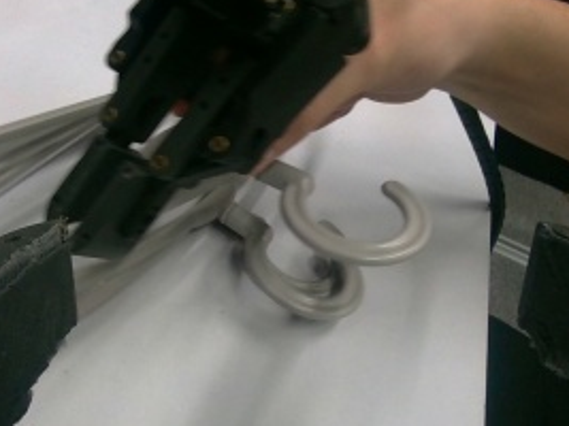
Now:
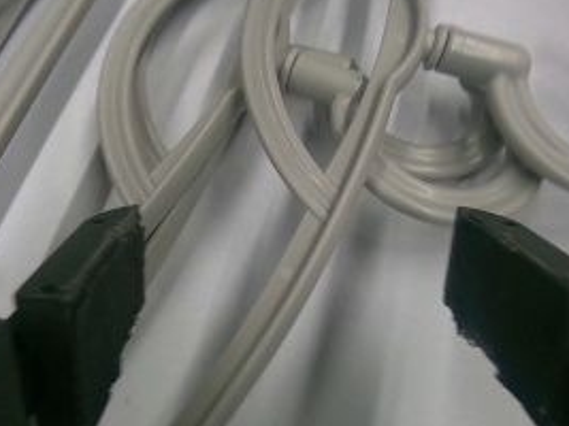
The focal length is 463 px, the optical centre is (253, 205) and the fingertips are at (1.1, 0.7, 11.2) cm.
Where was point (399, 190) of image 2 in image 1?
[282, 294]
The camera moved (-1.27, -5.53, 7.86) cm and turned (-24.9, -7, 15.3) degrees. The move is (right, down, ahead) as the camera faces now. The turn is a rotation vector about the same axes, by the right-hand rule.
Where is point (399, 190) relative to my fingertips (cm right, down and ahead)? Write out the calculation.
Match in image 1: (282, 294)
Lens distortion: small
With the camera's turn undone = (282, 294) rotated by (24.9, 7, -15.3) degrees = (336, 72)
Parallax in y = 72 - 190 = -118 px
Pixels from centre = 72 - 205 = -133 px
Depth = (focal length · move down - pixels from centre · move ahead) / parallax = (463 · (-5.53) - (-133) · 7.86) / (-118) = (-2560.39 - (-1045.38)) / (-118) = -1515.01 / (-118) = 12.8 cm
Right of the camera = (x - centre x) · depth / focal length = (399 - 253) · 12.8 / 463 = 4.0 cm
Down from the camera = (y - centre y) · depth / focal length = (190 - 205) · 12.8 / 463 = -0.4 cm
From the fingertips = (right, down, depth) - fingertips = (4.0, -0.4, 12.8) - (1.1, 0.7, 11.2) = (2.9, -1.1, 1.6) cm
If I closed now, would that point be between the fingertips? no
